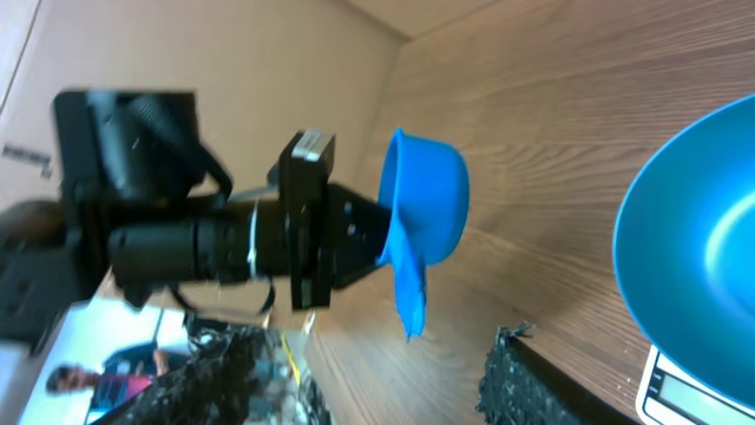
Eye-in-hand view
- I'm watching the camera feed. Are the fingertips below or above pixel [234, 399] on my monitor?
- above
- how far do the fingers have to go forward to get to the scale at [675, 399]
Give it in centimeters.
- 12.1 centimeters
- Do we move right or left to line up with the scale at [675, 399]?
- right
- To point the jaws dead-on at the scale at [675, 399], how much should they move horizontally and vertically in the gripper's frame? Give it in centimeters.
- right by 21.5 centimeters and down by 16.5 centimeters
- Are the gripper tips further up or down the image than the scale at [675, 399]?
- up
